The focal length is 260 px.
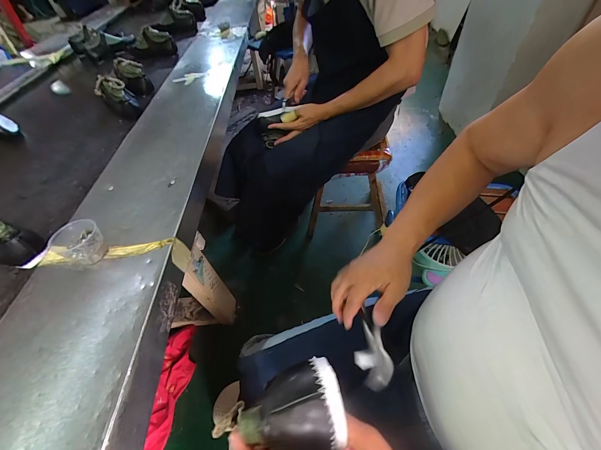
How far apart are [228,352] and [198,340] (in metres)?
0.128

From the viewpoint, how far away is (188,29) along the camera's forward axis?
1.357 metres

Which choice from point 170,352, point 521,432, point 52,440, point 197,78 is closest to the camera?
point 521,432

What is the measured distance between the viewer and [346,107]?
2.494 feet

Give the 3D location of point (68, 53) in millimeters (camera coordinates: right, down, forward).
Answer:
(-1144, -847, 1304)

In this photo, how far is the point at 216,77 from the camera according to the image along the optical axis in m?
0.864

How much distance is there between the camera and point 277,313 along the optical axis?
3.522 ft

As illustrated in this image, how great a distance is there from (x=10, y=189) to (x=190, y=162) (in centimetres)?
49.0

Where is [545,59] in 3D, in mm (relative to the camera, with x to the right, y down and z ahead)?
(1096, -741, 1187)

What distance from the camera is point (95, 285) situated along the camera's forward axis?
0.397 meters

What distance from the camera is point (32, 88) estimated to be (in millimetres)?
1228

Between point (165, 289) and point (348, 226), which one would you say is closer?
point (165, 289)

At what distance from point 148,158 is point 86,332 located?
39.2 cm

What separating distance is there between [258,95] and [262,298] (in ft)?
5.721

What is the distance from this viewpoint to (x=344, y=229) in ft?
4.124

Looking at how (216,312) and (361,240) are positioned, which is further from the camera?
(361,240)

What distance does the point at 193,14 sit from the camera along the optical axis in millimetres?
1298

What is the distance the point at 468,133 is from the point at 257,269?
96.4 cm

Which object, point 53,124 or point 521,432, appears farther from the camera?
point 53,124

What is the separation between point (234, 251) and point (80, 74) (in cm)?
107.1

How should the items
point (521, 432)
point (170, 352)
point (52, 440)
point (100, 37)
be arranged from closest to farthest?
point (521, 432) < point (52, 440) < point (170, 352) < point (100, 37)

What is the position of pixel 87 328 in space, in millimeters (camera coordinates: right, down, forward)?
(-285, 139, 354)

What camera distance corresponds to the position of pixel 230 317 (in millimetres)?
1003
